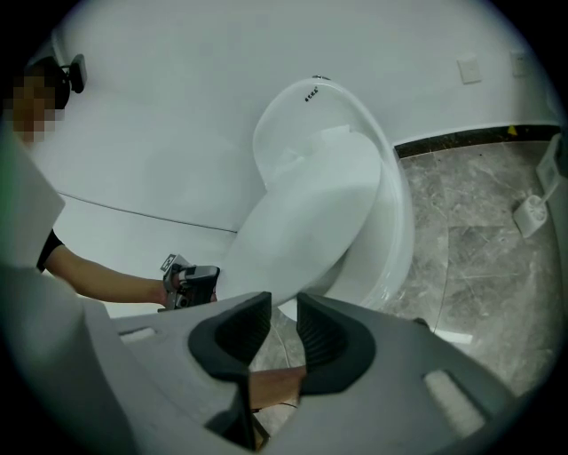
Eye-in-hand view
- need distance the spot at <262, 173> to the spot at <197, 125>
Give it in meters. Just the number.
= 0.704
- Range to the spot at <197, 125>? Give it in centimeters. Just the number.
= 68.0
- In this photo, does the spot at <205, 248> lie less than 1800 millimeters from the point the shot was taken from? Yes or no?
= yes
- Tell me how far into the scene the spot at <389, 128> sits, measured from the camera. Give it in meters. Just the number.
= 0.452
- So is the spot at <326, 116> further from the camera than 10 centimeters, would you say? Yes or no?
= yes
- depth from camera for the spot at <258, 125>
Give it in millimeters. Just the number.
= 386
